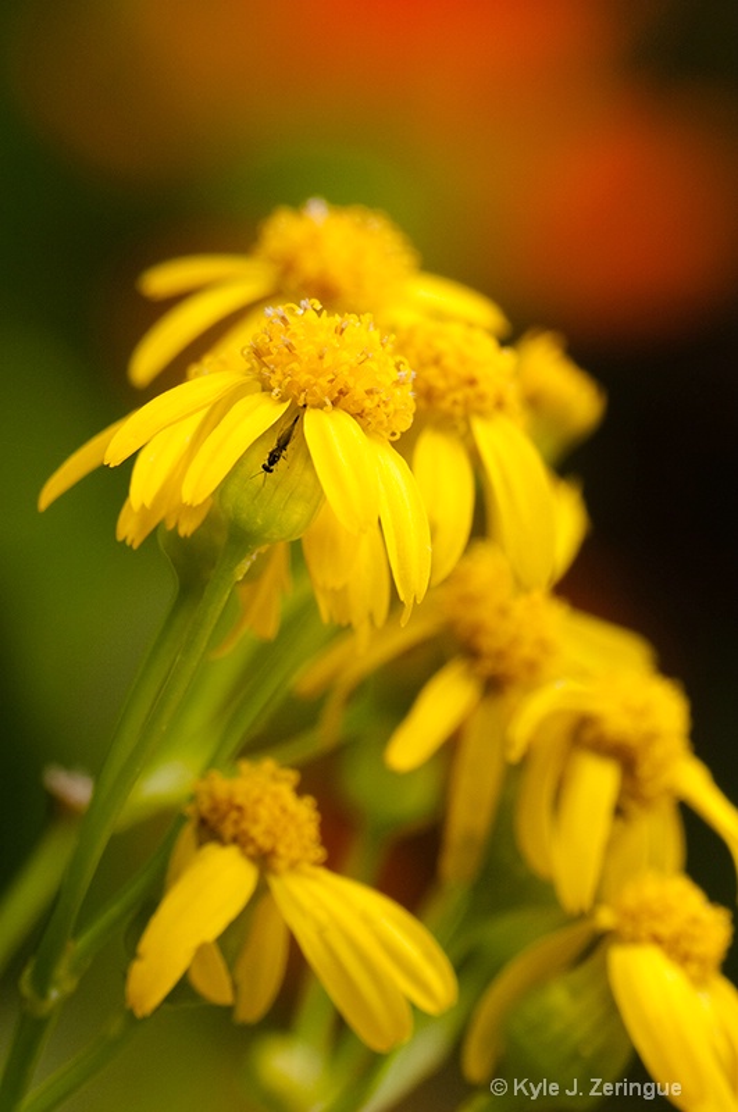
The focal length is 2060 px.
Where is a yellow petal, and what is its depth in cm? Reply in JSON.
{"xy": [474, 791], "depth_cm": 12.1}
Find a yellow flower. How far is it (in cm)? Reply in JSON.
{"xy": [302, 423], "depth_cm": 9.8}
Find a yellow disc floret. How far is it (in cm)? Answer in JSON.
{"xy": [334, 366], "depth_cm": 9.9}
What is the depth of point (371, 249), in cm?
12.8
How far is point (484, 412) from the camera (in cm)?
11.3
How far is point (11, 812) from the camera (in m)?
0.157
